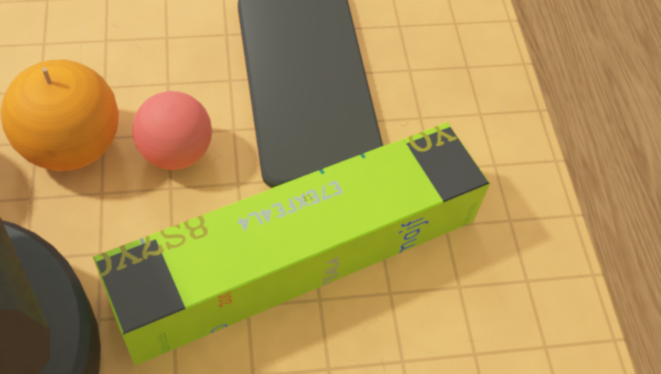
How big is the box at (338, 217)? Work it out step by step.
Real span ≈ 19.3 cm
Opposite edges: (113, 311), (474, 161)
Apparent span = sqrt((474 - 113)^2 + (311 - 161)^2) = 391 px
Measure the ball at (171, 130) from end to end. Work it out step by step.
Real span ≈ 4.1 cm
Opposite edges: (132, 130), (211, 130)
Apparent span = 211 - 132 = 79 px
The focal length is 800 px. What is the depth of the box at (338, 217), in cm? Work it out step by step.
Distance = focal length * real span / apparent span = 800 * 19.3 / 391 = 39.5 cm
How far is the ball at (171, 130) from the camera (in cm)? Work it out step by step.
Distance = focal length * real span / apparent span = 800 * 4.1 / 79 = 41.5 cm
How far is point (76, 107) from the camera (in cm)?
40.6
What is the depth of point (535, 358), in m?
0.404
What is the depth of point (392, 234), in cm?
40.4
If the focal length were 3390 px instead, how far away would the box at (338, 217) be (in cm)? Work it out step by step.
Distance = focal length * real span / apparent span = 3390 * 19.3 / 391 = 167.3 cm
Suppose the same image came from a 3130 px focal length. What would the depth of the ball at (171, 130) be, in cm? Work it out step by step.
Distance = focal length * real span / apparent span = 3130 * 4.1 / 79 = 162.4 cm
